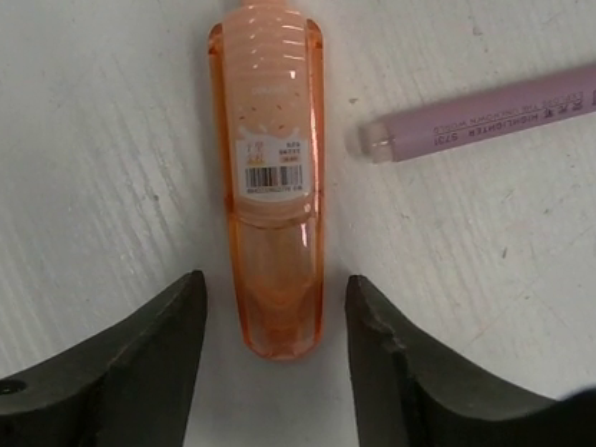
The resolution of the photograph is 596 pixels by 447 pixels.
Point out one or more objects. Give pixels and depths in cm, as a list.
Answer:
- purple pen (542, 95): 13.3 cm
- orange marker (267, 202): 13.2 cm
- counter (13, 88): 13.9 cm

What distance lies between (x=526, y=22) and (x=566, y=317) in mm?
79

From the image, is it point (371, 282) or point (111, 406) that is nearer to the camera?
point (111, 406)

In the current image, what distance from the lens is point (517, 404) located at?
0.067 metres

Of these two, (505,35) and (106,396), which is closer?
(106,396)

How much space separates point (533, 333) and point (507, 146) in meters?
0.052

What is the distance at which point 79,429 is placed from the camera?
0.063 metres

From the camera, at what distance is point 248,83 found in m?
0.127

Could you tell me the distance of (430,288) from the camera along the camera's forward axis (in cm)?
15.1

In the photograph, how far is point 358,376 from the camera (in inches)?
4.56

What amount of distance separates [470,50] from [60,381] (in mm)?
116

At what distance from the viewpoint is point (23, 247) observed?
0.483 ft

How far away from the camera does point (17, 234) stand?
0.147 meters

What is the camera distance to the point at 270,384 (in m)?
0.156

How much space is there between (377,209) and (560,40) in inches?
2.42

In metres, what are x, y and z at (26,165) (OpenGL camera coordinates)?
(-0.069, 0.015, -0.143)

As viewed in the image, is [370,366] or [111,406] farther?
[370,366]

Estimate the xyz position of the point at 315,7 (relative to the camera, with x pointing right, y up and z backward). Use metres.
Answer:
(0.004, 0.052, -0.136)
